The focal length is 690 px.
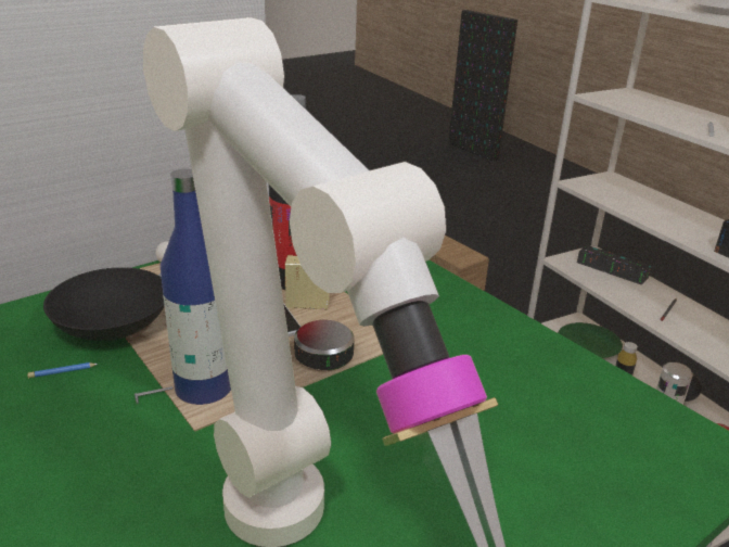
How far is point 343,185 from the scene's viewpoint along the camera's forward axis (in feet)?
1.630

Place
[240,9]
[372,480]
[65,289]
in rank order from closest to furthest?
[372,480], [65,289], [240,9]

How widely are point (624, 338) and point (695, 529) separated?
1770mm

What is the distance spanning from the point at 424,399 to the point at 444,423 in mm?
30

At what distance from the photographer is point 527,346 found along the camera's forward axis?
1.037 m

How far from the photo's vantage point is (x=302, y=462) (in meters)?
0.682

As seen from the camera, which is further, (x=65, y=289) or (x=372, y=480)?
(x=65, y=289)

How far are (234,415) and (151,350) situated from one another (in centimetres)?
35.9

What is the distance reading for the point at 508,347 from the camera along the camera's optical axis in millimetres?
1032

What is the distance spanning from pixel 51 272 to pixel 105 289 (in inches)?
16.77

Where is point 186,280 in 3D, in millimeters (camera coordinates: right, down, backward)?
(-207, 8, -798)

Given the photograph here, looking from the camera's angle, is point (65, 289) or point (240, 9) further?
point (240, 9)

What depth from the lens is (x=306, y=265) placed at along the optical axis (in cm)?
53.2

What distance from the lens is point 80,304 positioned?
105.7 centimetres

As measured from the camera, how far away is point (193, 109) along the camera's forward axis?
53.9 centimetres

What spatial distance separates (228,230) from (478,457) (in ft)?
0.914

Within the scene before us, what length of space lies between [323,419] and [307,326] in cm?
31.3

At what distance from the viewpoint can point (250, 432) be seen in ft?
2.145

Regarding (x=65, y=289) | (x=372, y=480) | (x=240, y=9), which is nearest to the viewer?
(x=372, y=480)

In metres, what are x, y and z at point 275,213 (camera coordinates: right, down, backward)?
(-0.142, -0.095, -1.091)

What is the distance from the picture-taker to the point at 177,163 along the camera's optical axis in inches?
59.50

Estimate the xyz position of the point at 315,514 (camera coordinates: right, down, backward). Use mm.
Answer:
(-51, 249, -713)
